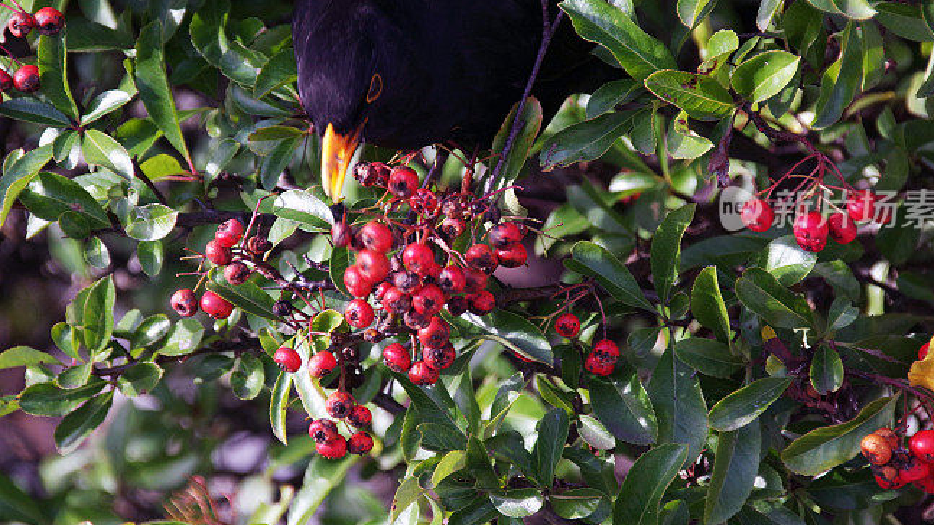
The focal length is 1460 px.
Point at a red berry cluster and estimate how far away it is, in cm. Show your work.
Location: (816, 221)
Endpoints: (742, 222), (882, 218)
Apparent span = √((882 − 742)² + (222 − 218)²) = 140 px
Physical span ≈ 4.8 cm
Depth = focal length × physical span / apparent span = 1460 × 4.8 / 140 = 50.1 cm
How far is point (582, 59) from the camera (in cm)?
62.1
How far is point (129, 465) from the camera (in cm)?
64.5
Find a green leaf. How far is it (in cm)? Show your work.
Location: (158, 87)
Endpoints: (143, 28), (186, 162)
Apparent span = √((186 − 143)² + (162 − 28)²) = 141 px
Physical span ≈ 5.4 cm
Depth = focal length × physical span / apparent span = 1460 × 5.4 / 141 = 55.9 cm
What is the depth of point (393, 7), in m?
0.574
